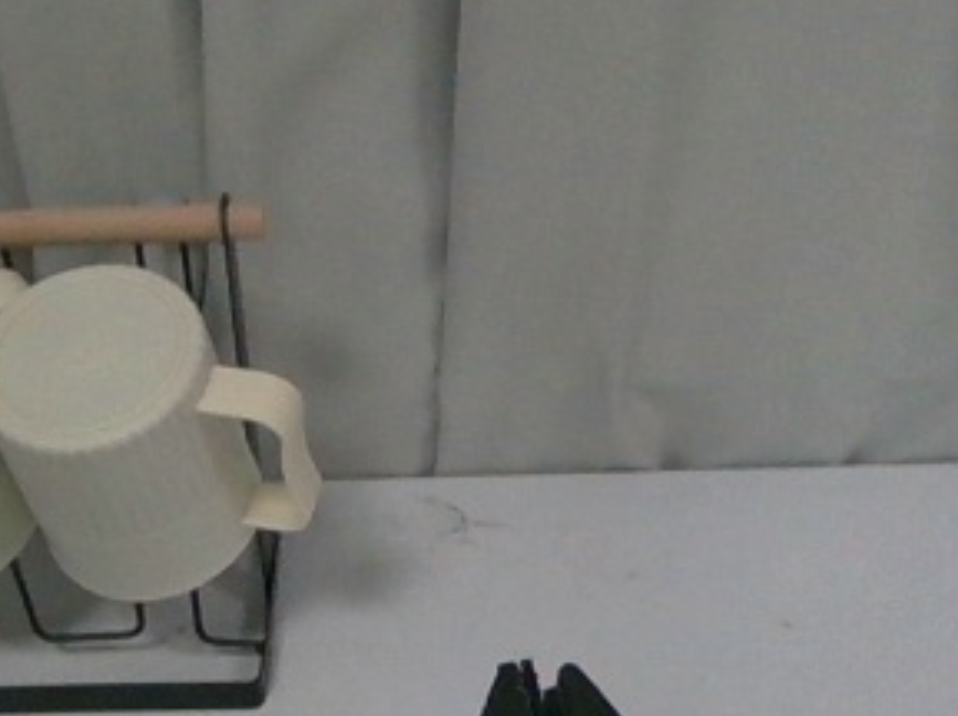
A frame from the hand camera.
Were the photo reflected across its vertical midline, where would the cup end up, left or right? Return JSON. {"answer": "right"}
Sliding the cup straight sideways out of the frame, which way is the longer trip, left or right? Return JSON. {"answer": "right"}
